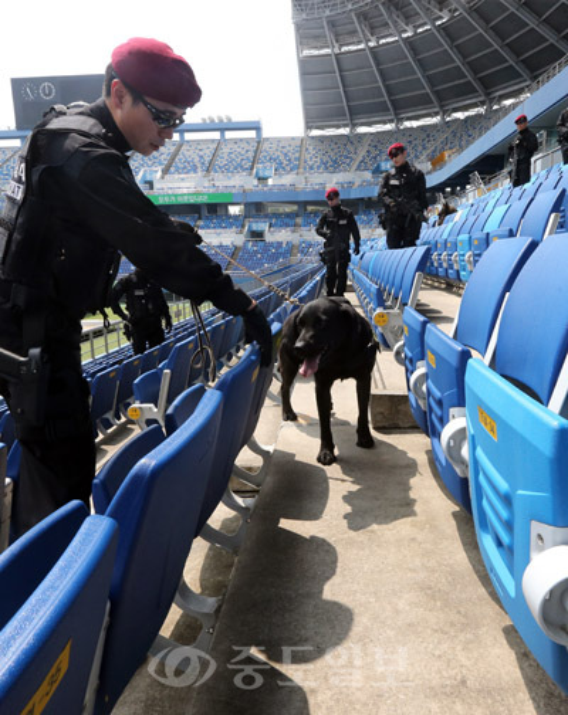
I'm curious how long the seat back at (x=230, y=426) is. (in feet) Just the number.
1.6
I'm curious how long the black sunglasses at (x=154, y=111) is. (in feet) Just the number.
0.7
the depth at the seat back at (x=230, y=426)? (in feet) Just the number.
5.3
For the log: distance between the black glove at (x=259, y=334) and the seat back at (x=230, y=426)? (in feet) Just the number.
0.9
